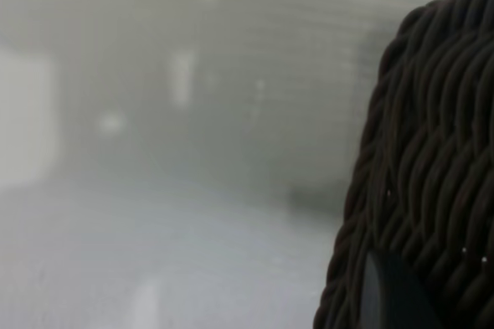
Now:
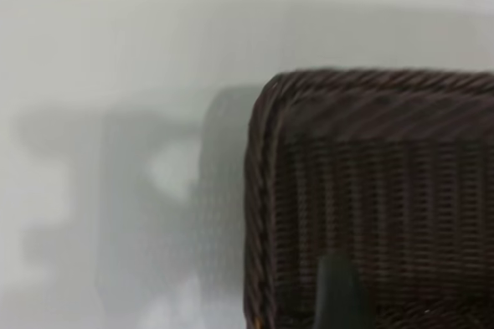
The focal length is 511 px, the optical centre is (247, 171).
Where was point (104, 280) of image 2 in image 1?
[73, 182]
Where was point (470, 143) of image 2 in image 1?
out of view
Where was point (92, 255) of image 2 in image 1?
[60, 141]
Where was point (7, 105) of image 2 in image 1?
out of view
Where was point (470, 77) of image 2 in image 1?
out of view
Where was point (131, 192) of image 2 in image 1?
[133, 53]
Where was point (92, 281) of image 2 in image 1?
[55, 180]
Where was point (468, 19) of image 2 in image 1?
out of view
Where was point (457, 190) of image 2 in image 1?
out of view
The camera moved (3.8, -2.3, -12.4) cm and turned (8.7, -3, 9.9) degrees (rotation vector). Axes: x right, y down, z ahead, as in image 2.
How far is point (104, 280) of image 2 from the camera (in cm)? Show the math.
Same point in image 1: (73, 182)
Lens distortion: small
Without the rotation = (73, 182) rotated by (-8.7, 3, -9.9) degrees = (110, 287)
Disparity in y = 287 - 280 = 7 px, too small to triangulate
Estimated depth ≈ 35.5 cm
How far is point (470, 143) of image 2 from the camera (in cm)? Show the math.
Same point in image 1: out of view, so can't triangulate
Estimated depth ≈ 40.6 cm
